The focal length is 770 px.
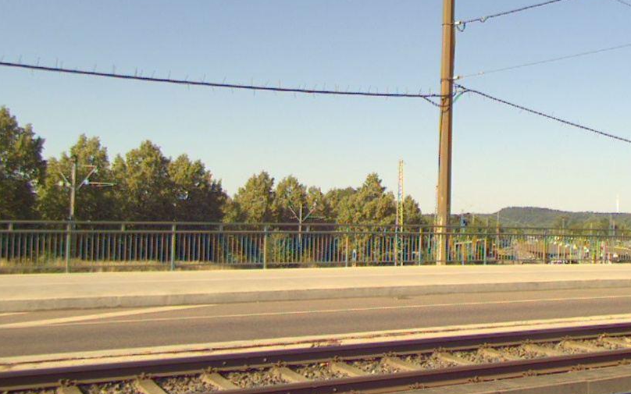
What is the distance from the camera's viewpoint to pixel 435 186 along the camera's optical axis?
24894mm

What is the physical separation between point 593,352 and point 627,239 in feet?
72.2

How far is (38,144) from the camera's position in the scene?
61226 mm

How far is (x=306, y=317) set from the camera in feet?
41.6

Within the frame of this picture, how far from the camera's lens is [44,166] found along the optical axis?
68.6m

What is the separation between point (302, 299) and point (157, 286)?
2964 mm

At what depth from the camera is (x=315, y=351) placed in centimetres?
810

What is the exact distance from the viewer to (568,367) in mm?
6967

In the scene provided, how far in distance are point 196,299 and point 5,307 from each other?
3537 millimetres

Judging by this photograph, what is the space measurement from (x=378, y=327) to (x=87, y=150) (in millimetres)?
63782

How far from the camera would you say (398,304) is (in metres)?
14.6

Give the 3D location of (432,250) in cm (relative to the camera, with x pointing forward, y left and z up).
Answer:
(2470, -382, -166)

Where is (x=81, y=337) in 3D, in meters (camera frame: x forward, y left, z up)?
(10.66, 3.17, -1.85)

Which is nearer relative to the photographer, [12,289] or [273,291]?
[12,289]

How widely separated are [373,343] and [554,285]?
40.9ft

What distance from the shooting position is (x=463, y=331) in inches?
350

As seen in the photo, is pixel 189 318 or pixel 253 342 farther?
pixel 189 318

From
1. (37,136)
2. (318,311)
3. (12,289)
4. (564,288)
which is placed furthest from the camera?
(37,136)

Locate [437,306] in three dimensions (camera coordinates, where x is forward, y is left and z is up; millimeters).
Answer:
(14308, -2316, -1984)

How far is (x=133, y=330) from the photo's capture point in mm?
11426

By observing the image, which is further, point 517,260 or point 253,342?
point 517,260

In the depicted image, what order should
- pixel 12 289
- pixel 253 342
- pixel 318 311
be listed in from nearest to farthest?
pixel 253 342 < pixel 318 311 < pixel 12 289

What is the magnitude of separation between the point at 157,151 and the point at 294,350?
234ft
